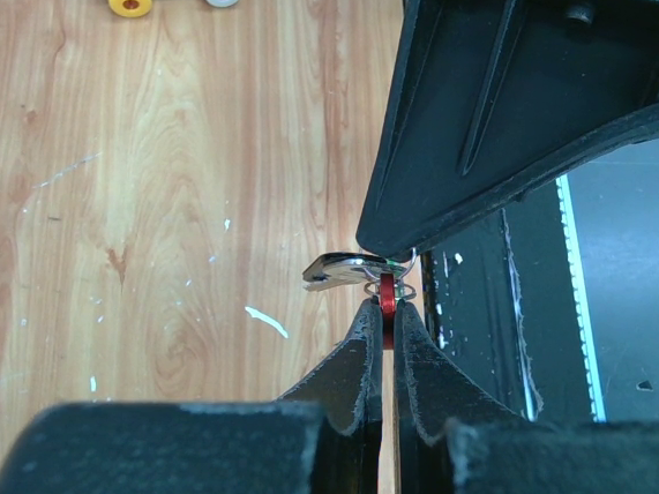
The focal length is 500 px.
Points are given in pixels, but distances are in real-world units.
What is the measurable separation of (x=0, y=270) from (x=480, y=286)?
1.025 ft

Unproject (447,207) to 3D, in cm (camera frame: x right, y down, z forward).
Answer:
(3.2, -1.1, 13.2)

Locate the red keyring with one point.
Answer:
(387, 292)

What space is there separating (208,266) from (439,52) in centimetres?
24.9

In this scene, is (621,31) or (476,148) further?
(476,148)

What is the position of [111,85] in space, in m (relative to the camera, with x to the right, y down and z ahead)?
(-0.148, -0.110, 0.363)

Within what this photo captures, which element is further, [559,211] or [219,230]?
[559,211]

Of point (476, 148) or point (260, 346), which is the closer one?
point (476, 148)

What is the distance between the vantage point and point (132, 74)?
14.47 inches

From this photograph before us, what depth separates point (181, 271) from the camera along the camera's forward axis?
33.8 cm

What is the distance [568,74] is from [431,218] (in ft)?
0.162

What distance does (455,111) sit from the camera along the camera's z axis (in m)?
0.126

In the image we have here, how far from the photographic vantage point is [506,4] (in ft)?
0.352

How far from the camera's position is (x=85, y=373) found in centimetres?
31.4

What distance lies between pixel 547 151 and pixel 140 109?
1.028 ft

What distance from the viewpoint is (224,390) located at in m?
0.323

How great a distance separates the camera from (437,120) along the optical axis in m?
0.128

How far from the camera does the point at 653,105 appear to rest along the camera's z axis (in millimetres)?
100
